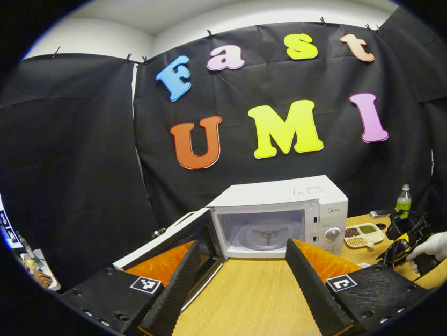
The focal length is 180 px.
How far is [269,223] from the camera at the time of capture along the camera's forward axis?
2.032ft

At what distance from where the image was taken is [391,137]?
0.519 meters

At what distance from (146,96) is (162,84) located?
5.42 inches

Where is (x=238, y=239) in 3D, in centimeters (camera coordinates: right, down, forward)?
(4.7, 29.2, 56.8)

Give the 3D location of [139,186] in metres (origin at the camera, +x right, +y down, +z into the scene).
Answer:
(-0.499, 0.122, 0.920)

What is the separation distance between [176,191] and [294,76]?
925 mm

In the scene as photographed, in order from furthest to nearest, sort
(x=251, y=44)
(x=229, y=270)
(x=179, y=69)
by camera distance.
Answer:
(x=179, y=69) > (x=251, y=44) > (x=229, y=270)

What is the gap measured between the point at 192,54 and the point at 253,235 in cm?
114.0

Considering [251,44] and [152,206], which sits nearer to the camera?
[251,44]

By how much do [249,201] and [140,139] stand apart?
0.813 m

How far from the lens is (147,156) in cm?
93.9

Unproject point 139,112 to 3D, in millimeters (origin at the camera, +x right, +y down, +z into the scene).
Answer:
(-546, -396, 947)

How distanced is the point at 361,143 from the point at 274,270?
0.712 m

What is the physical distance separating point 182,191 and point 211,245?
48.6 centimetres

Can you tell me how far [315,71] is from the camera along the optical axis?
0.644m

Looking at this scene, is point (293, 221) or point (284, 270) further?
point (293, 221)

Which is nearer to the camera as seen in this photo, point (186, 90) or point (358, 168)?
point (358, 168)

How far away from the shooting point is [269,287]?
0.336m

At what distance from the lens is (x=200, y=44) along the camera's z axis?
804 millimetres

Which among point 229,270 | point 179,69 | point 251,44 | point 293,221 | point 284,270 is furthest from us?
point 179,69

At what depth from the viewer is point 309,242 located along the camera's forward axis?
1.314ft

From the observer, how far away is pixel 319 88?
65.8 centimetres

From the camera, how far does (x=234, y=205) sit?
445 millimetres
